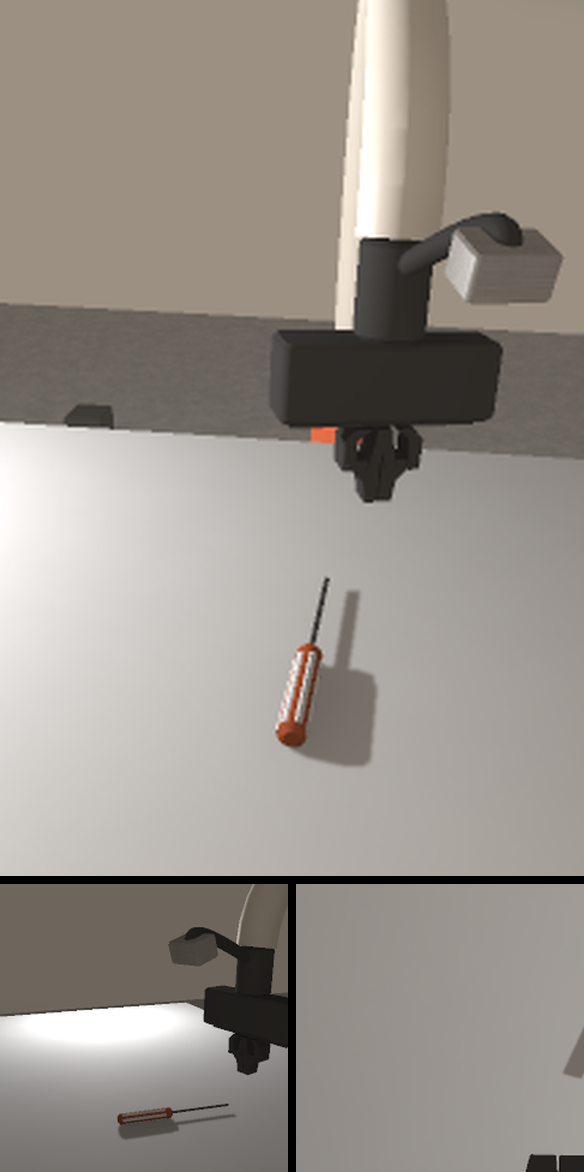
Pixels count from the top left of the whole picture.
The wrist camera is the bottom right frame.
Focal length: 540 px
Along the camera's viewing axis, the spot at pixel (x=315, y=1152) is 26cm out.
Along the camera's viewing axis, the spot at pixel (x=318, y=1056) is 24cm out.
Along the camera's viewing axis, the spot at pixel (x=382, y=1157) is 25cm out.
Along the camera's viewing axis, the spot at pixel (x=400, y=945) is 22cm out.
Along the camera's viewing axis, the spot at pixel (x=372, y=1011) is 23cm out.
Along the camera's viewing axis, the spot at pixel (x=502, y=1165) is 25cm out.
